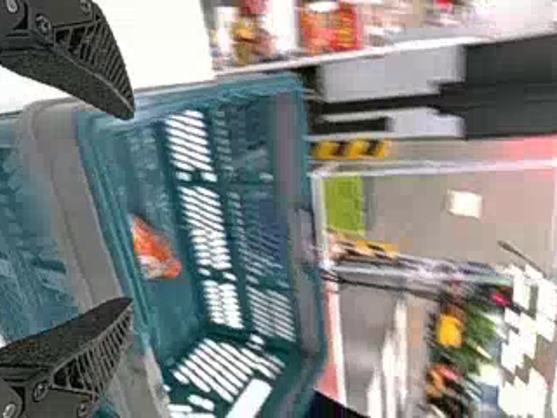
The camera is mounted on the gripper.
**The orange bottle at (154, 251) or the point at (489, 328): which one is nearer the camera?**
The orange bottle at (154, 251)

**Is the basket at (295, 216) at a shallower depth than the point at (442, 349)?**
Yes

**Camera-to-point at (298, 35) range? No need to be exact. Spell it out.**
One hundred forty centimetres

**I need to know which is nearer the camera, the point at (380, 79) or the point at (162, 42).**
The point at (162, 42)

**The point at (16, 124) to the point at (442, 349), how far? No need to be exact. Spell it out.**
Six hundred thirty-five centimetres

